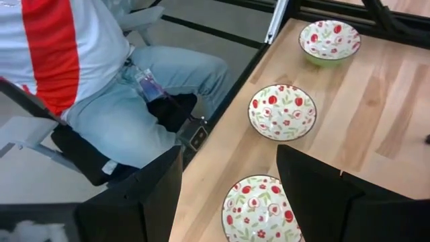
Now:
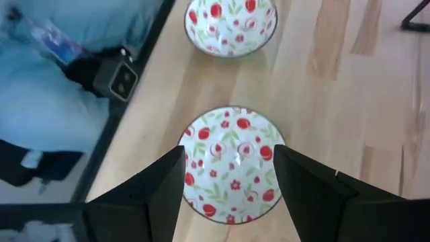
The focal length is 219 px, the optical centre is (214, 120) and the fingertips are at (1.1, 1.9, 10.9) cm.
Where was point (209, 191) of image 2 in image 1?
[241, 232]
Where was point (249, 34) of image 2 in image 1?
[294, 121]
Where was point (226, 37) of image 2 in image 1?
[276, 119]
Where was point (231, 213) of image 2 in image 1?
out of view
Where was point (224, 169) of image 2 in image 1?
[255, 219]
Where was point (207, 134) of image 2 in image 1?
[248, 190]
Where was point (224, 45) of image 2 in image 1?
[273, 125]
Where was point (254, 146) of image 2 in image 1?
[280, 208]
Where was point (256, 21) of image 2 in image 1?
[301, 113]
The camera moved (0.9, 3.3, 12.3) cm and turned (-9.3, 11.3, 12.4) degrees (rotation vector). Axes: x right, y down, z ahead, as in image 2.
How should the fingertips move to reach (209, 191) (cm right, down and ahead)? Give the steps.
Match in image 1: (241, 232)
Lens distortion: small
Corrected for the turn = (241, 232) rotated by (9.3, -11.3, -12.4) degrees = (216, 186)
Parallax in x = 216 - 209 = 7 px, too small to triangulate
Depth by eye ≈ 25.3 cm
Right of the camera = (x - centre x) * depth / focal length = (209 - 214) * 25.3 / 219 = -0.6 cm
Down from the camera = (y - centre y) * depth / focal length = (191 - 120) * 25.3 / 219 = 8.2 cm
From the fingertips = (right, down, depth) - fingertips = (-0.6, 8.2, 25.3) - (1.1, 1.9, 10.9) = (-1.7, 6.3, 14.4) cm
Is that point where the fingertips would close? no
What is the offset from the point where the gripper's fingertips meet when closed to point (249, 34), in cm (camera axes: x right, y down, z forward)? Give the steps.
Match in image 1: (294, 121)
Lens distortion: small
Corrected for the turn = (294, 121) rotated by (9.3, -11.3, -12.4) degrees = (244, 74)
Parallax in y = 74 - 34 = 40 px
Pixels from centre = 74 - 120 = -46 px
Depth = (focal length * move down - pixels from centre * move ahead) / parallax = (219 * 3.3 - (-46) * 12.3) / 40 = (722.7 - (-565.8)) / 40 = 1288.5 / 40 = 32.2 cm
Right of the camera = (x - centre x) * depth / focal length = (249 - 214) * 32.2 / 219 = 5.1 cm
Down from the camera = (y - centre y) * depth / focal length = (34 - 120) * 32.2 / 219 = -12.6 cm
From the fingertips = (right, down, depth) - fingertips = (5.1, -12.6, 32.2) - (1.1, 1.9, 10.9) = (4.0, -14.5, 21.3) cm
Is that point where the fingertips would close? no
